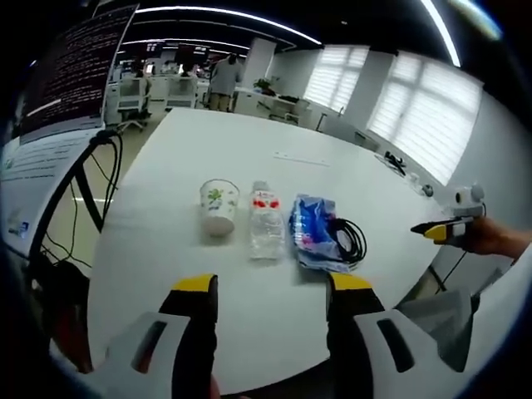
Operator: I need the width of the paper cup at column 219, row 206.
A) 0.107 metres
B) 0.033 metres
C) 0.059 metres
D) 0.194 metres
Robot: C
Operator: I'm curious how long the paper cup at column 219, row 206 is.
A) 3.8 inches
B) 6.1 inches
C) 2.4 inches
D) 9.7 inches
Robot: A
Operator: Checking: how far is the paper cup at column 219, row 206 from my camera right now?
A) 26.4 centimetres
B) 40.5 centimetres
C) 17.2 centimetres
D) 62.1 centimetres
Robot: A
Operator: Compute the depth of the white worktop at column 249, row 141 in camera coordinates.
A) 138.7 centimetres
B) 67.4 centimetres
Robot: B
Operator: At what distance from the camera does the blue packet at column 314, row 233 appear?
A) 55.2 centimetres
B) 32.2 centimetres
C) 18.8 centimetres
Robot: B
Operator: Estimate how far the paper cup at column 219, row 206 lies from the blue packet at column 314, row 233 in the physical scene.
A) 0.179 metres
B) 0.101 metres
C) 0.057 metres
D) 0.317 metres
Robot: A
